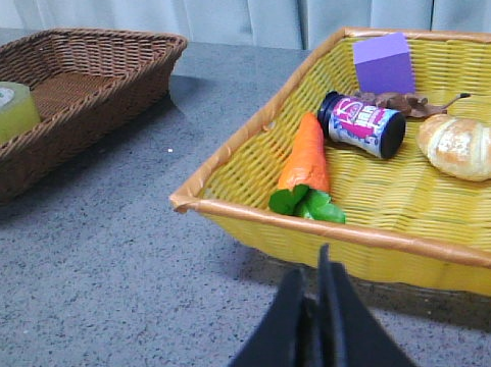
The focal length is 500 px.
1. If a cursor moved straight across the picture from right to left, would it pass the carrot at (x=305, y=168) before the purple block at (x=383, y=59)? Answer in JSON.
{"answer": "no"}
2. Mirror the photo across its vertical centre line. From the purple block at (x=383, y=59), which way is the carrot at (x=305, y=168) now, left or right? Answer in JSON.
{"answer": "right"}
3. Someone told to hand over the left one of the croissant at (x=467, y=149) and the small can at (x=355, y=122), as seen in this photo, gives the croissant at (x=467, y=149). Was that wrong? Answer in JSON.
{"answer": "yes"}
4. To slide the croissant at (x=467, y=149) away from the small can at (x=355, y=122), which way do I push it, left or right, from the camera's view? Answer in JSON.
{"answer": "right"}
